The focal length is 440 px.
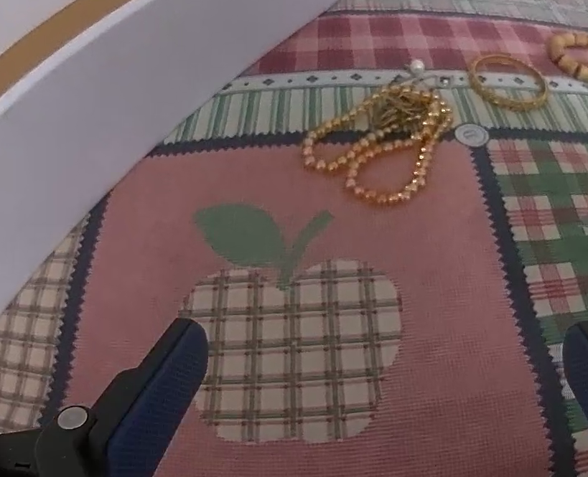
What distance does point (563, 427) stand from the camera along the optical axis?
0.166 metres

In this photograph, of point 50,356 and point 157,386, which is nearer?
point 157,386

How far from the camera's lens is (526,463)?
0.162 metres

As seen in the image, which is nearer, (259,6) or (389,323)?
(389,323)

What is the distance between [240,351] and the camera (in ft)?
0.697

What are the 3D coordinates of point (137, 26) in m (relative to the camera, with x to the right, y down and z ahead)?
(-0.096, -0.118, 0.226)

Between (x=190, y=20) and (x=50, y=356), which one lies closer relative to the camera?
(x=50, y=356)

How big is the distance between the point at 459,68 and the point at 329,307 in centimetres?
22.5

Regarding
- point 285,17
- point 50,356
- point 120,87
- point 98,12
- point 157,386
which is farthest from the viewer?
point 98,12

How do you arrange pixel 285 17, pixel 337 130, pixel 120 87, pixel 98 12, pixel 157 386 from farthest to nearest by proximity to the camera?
pixel 98 12 > pixel 285 17 > pixel 337 130 > pixel 120 87 > pixel 157 386

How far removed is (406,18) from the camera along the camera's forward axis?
0.360 meters

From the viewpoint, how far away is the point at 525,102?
0.283m

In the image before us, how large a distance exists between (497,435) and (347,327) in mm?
90

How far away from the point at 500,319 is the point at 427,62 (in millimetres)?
217

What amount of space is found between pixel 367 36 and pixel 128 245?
256 millimetres

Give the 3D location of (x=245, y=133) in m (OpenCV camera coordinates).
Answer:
(-0.034, -0.069, 0.292)

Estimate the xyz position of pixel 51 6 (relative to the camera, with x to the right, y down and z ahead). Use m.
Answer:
(-0.306, -0.259, 0.419)

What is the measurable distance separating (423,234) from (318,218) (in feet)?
0.197

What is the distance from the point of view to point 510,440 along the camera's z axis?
0.555 feet

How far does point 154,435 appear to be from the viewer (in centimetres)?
8.5

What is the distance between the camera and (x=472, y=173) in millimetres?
258

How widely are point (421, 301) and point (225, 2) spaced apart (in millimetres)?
231

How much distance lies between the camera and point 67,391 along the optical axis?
207mm
